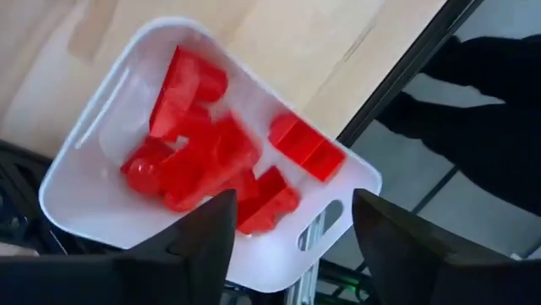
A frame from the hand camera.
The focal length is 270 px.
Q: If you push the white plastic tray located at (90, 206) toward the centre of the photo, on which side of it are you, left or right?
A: left
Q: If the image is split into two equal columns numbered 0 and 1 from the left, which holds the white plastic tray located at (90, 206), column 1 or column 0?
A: column 0
